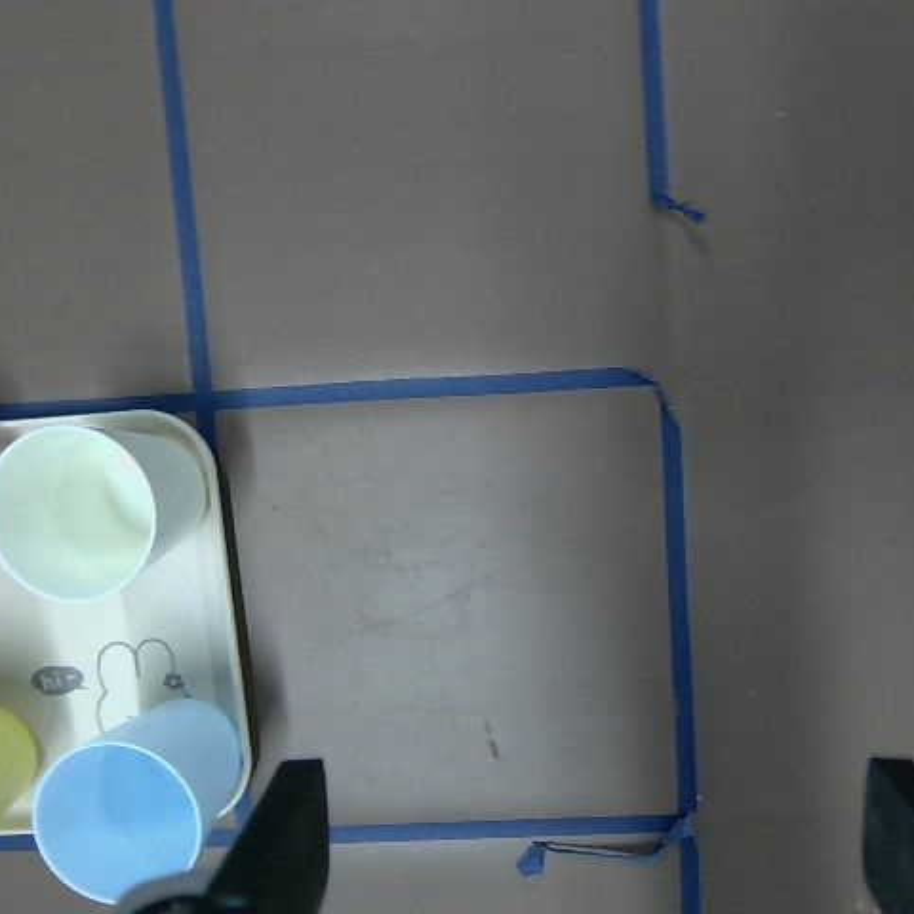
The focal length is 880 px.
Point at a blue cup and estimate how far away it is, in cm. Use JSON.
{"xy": [126, 810], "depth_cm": 45.1}
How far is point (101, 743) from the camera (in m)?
0.395
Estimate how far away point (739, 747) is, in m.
0.471
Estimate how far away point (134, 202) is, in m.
0.450
